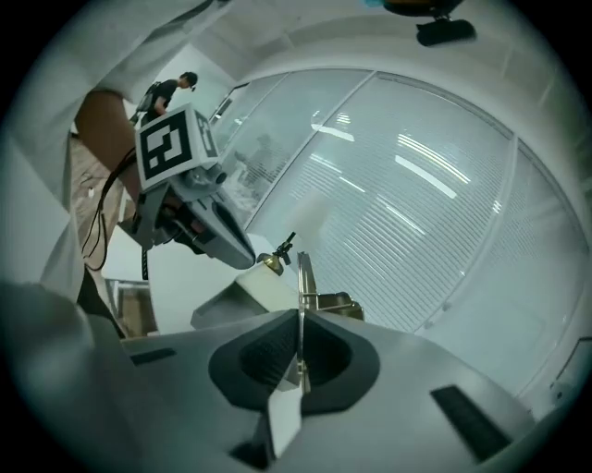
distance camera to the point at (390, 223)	53.3 cm
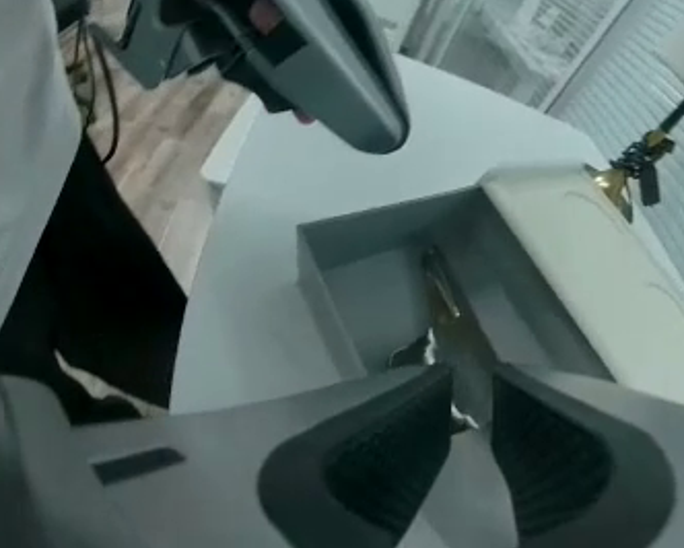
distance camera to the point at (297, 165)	26.6 cm
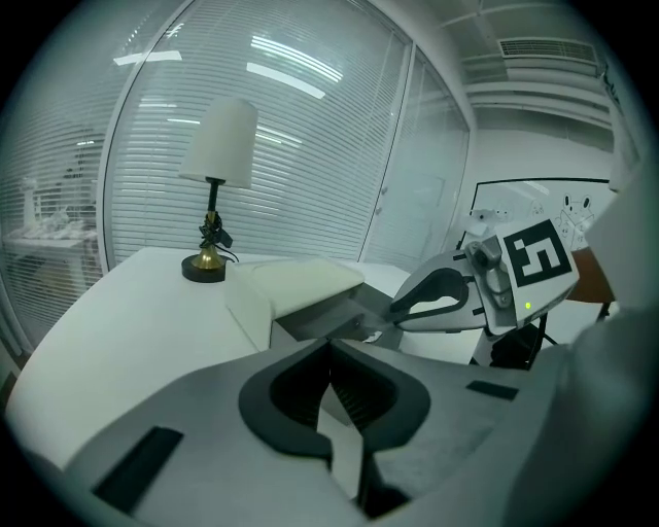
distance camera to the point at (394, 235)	87.2 cm
